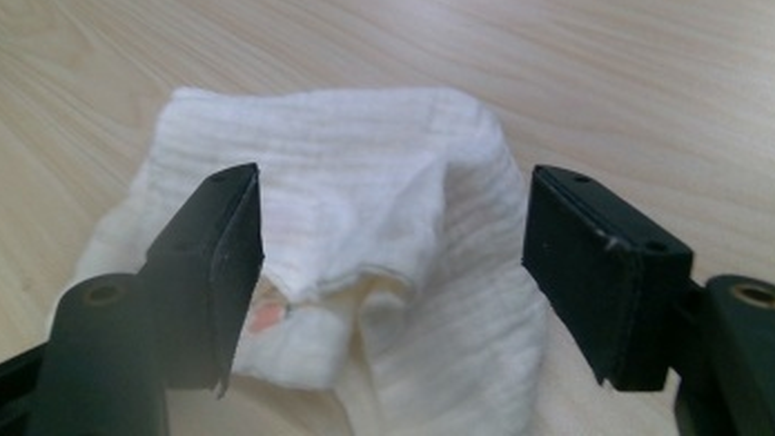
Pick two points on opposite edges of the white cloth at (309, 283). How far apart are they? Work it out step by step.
True size ≈ 11.9 cm
Endpoints: (309, 94), (309, 388)
Apparent size = 388 - 94 = 294 px
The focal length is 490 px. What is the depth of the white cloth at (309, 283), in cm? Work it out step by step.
Distance from the camera = focal length · true size / apparent size = 490 · 11.9 / 294 = 19.8 cm
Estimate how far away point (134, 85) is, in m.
0.28
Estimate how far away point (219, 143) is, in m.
0.20
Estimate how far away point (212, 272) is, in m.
0.07
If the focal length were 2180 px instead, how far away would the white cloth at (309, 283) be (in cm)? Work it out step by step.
Distance from the camera = focal length · true size / apparent size = 2180 · 11.9 / 294 = 88.2 cm
